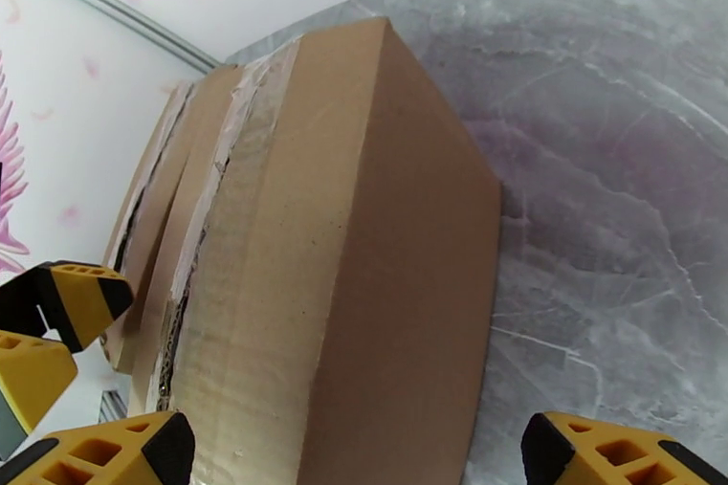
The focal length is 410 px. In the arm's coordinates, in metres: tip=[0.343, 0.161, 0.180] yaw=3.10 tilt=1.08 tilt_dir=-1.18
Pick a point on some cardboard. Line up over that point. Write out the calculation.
Cardboard: at (317, 309)
Where the gripper would land: (531, 414)
Error right in the picture ≈ -0.023 m
Error up in the picture ≈ 0.039 m
Picture right, in the arm's axes = (cos(yaw), sin(yaw)) = (cos(3.10), sin(3.10)) = (-0.999, 0.042)
Picture up, in the arm's axes = (-sin(yaw), cos(yaw)) = (-0.042, -0.999)
Move = error right × picture right + error up × picture up = -0.023 × (-0.999, 0.042) + 0.039 × (-0.042, -0.999) = (0.021, -0.040) m
New position = tip + move = (0.343, 0.161) + (0.021, -0.040) = (0.364, 0.121) m
Distance to move = √(0.021² + (-0.040)²) = 0.045 m
Lined up before moving (within 0.02 m)? 0.045 ≥ 0.02, so no
